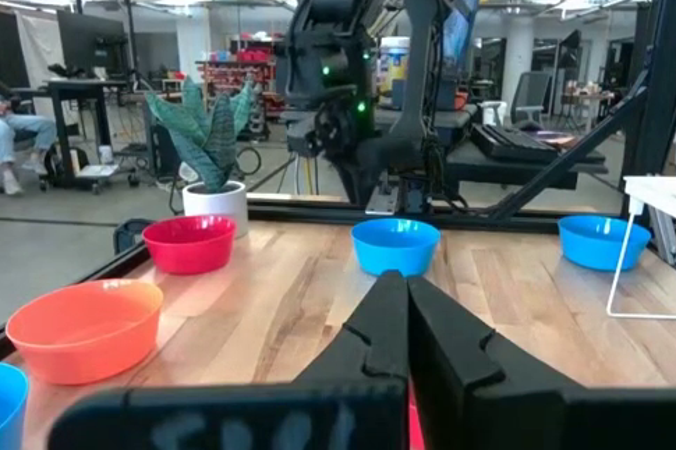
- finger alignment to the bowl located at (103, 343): 8 in to the left / 5 in down
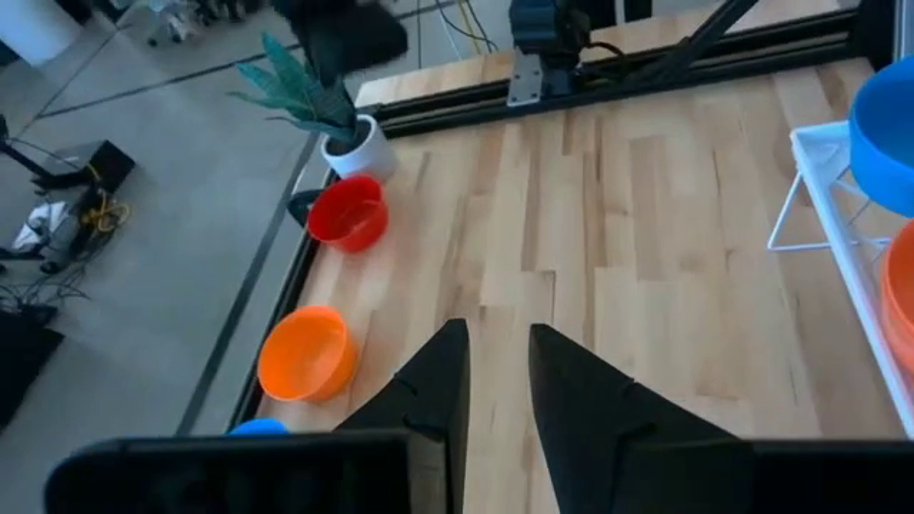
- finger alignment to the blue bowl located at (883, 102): 11 in to the right / 2 in up
